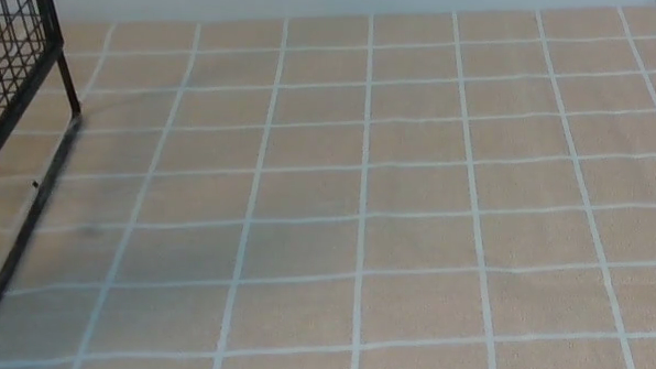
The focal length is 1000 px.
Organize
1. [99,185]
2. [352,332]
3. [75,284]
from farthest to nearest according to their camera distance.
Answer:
1. [99,185]
2. [75,284]
3. [352,332]

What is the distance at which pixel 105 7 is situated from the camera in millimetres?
606

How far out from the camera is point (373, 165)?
0.463m

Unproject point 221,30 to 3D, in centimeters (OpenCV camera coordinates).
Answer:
(-6.1, -9.0, 59.9)

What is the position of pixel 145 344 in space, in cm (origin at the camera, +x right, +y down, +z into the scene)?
(-6.6, 5.9, 37.7)

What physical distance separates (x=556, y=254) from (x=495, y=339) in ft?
0.184

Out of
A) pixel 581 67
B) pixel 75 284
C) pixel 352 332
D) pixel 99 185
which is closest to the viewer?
pixel 352 332

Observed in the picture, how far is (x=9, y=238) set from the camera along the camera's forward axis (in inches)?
17.32

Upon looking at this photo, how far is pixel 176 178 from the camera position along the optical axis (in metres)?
0.470

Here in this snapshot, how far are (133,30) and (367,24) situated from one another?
13.7 cm

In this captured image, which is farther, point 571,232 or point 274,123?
point 274,123

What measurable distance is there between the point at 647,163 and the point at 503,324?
0.129 meters

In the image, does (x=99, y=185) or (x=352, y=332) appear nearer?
(x=352, y=332)

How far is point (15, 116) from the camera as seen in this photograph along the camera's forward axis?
0.439 metres

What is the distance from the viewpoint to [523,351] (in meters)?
0.351

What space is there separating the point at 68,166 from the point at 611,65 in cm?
27.9

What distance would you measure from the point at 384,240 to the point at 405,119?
0.328 feet

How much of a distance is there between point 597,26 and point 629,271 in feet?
0.727

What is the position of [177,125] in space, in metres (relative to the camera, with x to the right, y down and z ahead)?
(-0.074, -0.029, 0.509)

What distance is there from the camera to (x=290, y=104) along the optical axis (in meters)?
0.519

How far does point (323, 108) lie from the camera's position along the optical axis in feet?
1.680

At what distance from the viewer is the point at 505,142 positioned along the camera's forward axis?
46.9 cm

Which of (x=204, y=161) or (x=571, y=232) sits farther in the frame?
(x=204, y=161)
